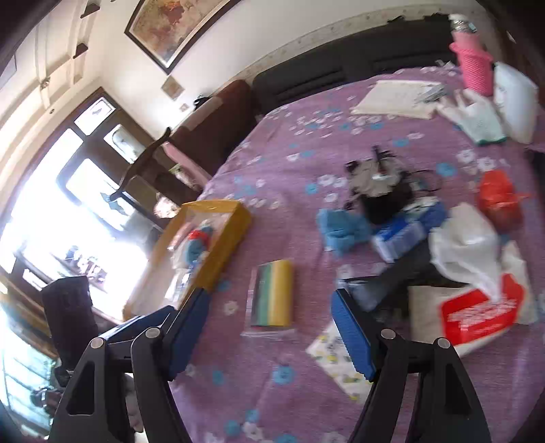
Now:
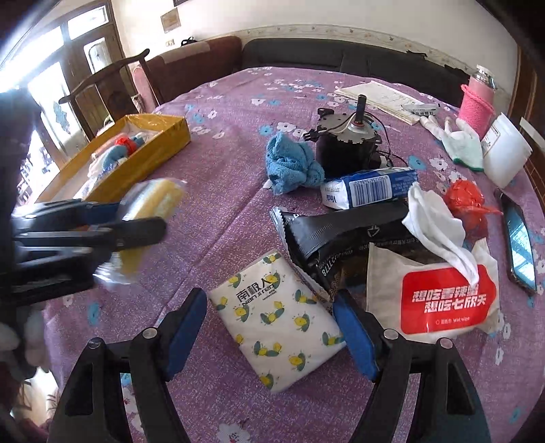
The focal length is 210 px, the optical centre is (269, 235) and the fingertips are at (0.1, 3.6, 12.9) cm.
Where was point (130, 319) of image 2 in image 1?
[250, 375]
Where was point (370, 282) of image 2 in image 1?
[415, 315]
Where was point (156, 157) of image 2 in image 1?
[231, 242]
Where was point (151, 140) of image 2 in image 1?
[222, 231]
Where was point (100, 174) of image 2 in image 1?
[190, 270]
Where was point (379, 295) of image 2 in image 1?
[424, 323]
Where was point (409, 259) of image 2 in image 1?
[444, 287]
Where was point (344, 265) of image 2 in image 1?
[398, 305]
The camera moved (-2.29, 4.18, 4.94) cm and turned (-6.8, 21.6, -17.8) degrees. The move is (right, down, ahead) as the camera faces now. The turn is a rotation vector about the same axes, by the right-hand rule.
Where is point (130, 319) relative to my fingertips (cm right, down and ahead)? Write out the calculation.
Same point in image 1: (250, 375)
Lens distortion: too large to triangulate
Depth ≈ 13.6 cm
Right of the camera ≈ -11.6 cm
Down from the camera ≈ 7.0 cm
From the fingertips = (right, down, depth) − fingertips = (-11.6, 7.0, 13.6) − (0.1, 3.6, 12.9) = (-11.7, 3.4, 0.7) cm
Between the fingers? no
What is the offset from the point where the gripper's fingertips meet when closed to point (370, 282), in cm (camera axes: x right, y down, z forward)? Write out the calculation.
Same point in image 1: (415, 315)
Lens distortion: too large to triangulate
Depth ≈ 11.2 cm
Right of the camera ≈ 6.0 cm
Down from the camera ≈ 2.8 cm
From the fingertips = (right, down, depth) − fingertips = (6.0, 2.8, 11.2) − (0.1, 3.6, 12.9) = (5.9, -0.8, -1.7) cm
Between the fingers? no
